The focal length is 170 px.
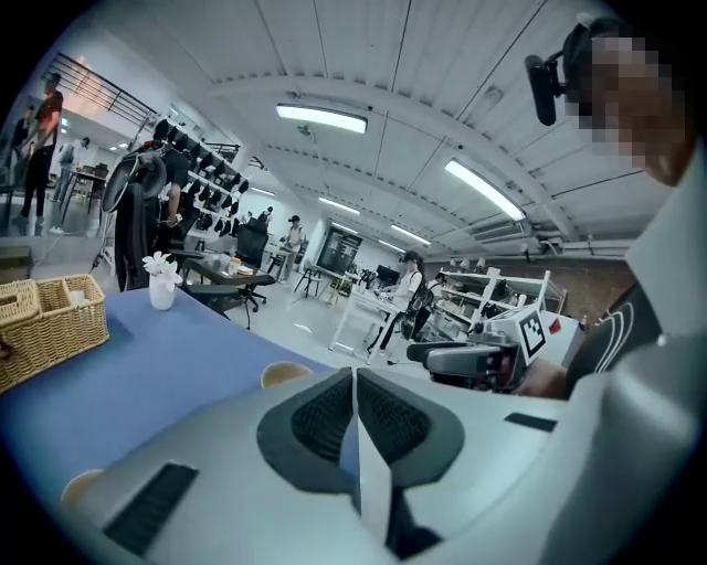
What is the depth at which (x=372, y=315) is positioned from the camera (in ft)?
6.867

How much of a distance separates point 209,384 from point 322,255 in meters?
4.414

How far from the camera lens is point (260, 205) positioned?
13.693ft

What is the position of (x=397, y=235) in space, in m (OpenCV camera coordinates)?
(1.274, -1.393, 4.455)

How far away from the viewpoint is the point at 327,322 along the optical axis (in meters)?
2.765

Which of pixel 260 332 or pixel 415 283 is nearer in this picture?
pixel 260 332

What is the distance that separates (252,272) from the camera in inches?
52.91

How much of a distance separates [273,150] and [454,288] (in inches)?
206.23

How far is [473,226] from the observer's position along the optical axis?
114.12 inches

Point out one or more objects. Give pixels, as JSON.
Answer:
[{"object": "basket", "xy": [50, 326]}]

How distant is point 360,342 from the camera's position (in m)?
2.567

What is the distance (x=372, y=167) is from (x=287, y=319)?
9.973 ft

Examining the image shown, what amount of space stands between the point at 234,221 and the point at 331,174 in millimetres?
2338

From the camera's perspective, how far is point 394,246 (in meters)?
4.494

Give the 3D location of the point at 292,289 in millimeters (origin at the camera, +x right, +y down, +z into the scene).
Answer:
(-1335, 98, 3632)

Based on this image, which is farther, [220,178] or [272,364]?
[220,178]

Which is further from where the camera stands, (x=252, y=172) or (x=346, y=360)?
(x=252, y=172)

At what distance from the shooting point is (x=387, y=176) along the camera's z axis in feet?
9.254
